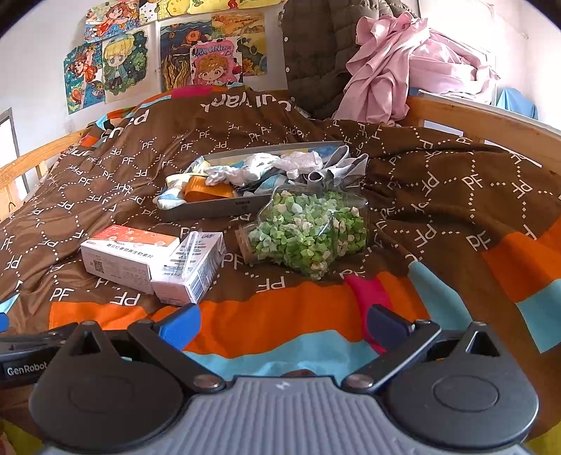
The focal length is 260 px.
Along the optical axis, what's the offset from the smaller white box near (193,268) to the surface at (299,40)? Roughly is fine.

Around 49 centimeters, I think.

What depth would a depth sensor at the camera report for the orange cloth near (207,189)? Roughly is fine.

Its depth is about 41 centimeters.

What's the camera depth reading for the dark quilted jacket near (316,46)? Roughly is fine.

About 74 centimeters.

Is the white-and-orange box near (126,254) or is the grey tray near (217,210) the farther one from the camera?

My answer is the grey tray.

What is the distance between the camera and the surface at (403,243)? Roughly is fine.

Somewhere near 30 centimeters.

How much distance separates the camera from the surface at (261,149)? Roughly is fine.

Close to 61 centimeters.

